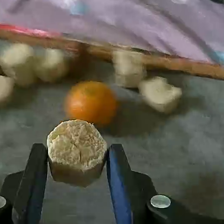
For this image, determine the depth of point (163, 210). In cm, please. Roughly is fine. 8 cm
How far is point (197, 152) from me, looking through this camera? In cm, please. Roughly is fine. 17 cm
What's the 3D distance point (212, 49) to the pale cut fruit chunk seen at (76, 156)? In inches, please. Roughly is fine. 7 in
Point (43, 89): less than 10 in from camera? yes
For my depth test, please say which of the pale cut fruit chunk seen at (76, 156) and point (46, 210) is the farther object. point (46, 210)
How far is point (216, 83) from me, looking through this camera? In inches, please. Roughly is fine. 8 in
